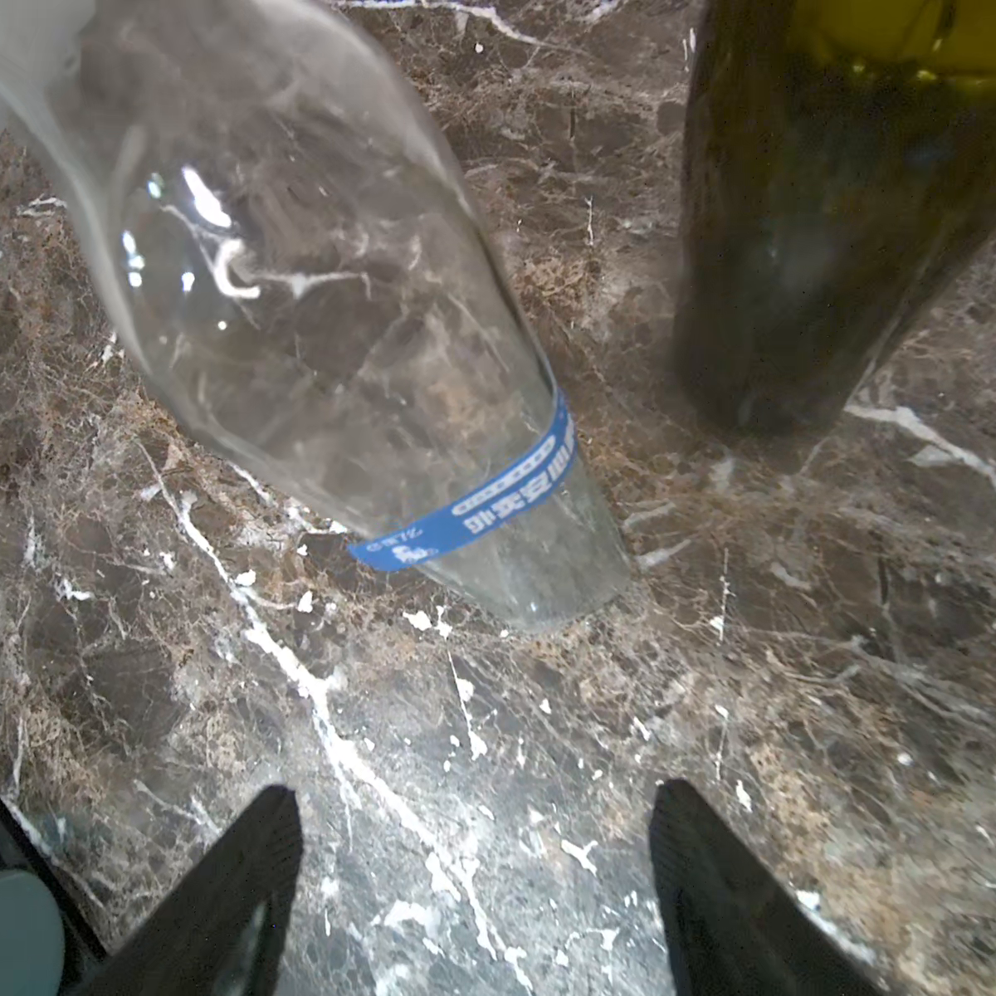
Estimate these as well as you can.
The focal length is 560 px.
Test item: indicate whether the bottle @ (879,119) is located left or right of the gripper. Tell me briefly.
Answer: For alignment with the bottle @ (879,119), the direction of travel is right.
how far forward must the claw go to be level with the bottle @ (879,119)
(in cm) Tell me briefly.
Answer: The bottle @ (879,119) lies ahead of the gripper tips, along the gripper axis, by 4.7 cm.
Per the end effector's camera, does it need to go up or down to point at the bottle @ (879,119)? Tell me briefly.
Answer: In the gripper's camera frame, the direction toward the bottle @ (879,119) is up.
